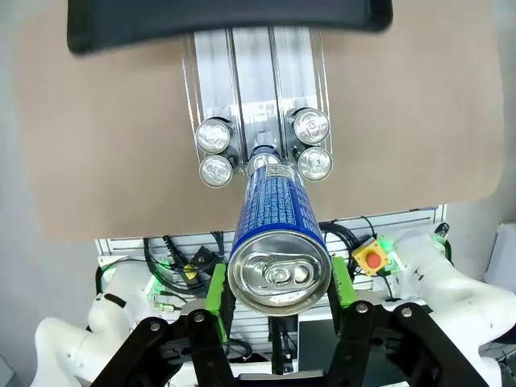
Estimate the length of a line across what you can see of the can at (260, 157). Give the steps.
Real size ≈ 4.7 cm
Edges: (248, 163), (276, 151)
Size in the image = √((276 − 248)² + (163 − 151)²) = 30 px
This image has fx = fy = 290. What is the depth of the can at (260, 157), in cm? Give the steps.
Distance = focal length × real size / size in the image = 290 × 4.7 / 30 = 45.4 cm
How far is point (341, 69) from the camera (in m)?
0.50
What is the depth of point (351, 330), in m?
0.10
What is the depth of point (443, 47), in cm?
46.6
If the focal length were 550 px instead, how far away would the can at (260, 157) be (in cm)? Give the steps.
Distance = focal length × real size / size in the image = 550 × 4.7 / 30 = 86.2 cm
